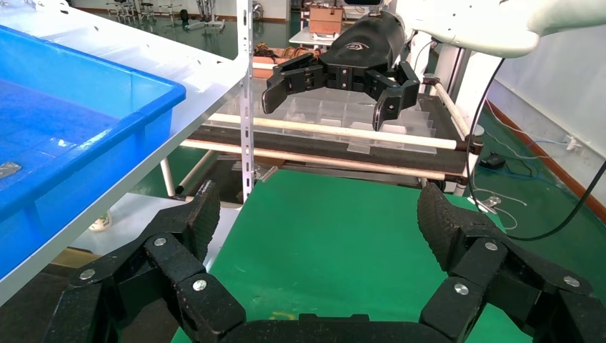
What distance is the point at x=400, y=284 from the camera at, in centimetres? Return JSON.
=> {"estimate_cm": 55.9}
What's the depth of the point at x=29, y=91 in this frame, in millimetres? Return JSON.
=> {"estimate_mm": 400}
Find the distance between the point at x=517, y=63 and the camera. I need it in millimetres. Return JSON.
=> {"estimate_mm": 2973}
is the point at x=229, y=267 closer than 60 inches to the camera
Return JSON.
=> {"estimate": true}
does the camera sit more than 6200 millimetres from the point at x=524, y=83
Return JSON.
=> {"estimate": false}
